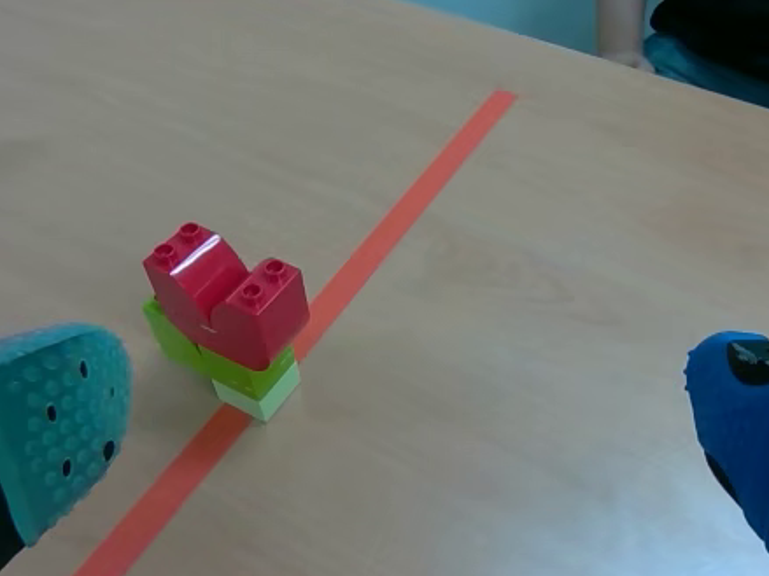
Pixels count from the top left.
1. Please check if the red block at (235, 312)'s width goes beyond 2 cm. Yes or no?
yes
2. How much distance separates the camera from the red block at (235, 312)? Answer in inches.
11.5 in
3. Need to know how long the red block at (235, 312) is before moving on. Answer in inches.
2.9 in
